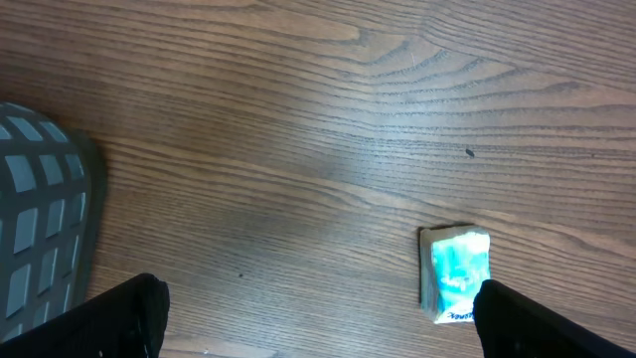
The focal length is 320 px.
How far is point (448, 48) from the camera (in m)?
0.255
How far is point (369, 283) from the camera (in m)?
0.282
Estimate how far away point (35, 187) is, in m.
0.169
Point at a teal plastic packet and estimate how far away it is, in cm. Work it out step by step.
Pixel: (453, 247)
Opposite edges: (455, 227), (455, 321)
Apparent size = 321 - 227 = 94 px
True size ≈ 7.5 cm
Depth = focal length × true size / apparent size = 320 × 7.5 / 94 = 25.5 cm
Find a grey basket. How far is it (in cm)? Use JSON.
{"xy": [52, 163], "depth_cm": 18.4}
